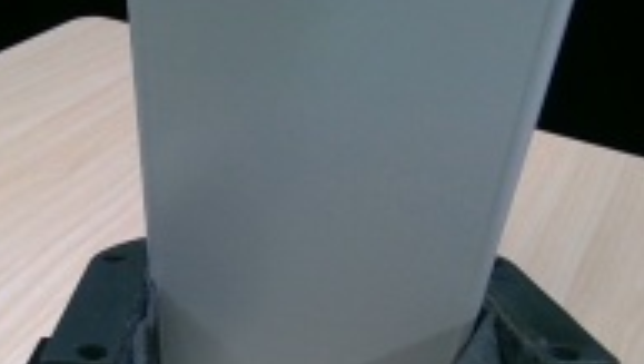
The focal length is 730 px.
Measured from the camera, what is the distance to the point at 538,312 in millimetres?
87

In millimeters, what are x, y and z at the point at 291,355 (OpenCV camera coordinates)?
(-4, 21, 87)

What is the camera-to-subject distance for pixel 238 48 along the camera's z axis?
7.0cm

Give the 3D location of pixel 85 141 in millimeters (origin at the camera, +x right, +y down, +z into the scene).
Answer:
(-165, -28, 496)

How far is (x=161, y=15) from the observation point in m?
0.069

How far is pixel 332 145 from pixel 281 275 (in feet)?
0.055

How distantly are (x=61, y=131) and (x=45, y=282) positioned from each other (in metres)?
0.166

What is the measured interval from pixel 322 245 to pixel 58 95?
0.523 m

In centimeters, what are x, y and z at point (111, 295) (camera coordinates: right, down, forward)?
(-2.6, 1.4, 8.5)

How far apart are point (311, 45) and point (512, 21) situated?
0.018m

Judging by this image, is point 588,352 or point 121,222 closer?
point 588,352

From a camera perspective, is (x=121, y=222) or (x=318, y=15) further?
(x=121, y=222)

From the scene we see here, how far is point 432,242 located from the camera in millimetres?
79

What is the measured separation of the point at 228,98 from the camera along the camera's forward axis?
0.238ft

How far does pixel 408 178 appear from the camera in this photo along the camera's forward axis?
0.076m

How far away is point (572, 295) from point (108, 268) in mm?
349

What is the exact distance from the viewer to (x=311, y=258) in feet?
0.264

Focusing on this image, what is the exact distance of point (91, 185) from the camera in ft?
1.481

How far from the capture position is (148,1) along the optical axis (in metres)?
0.069

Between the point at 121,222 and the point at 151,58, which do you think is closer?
the point at 151,58
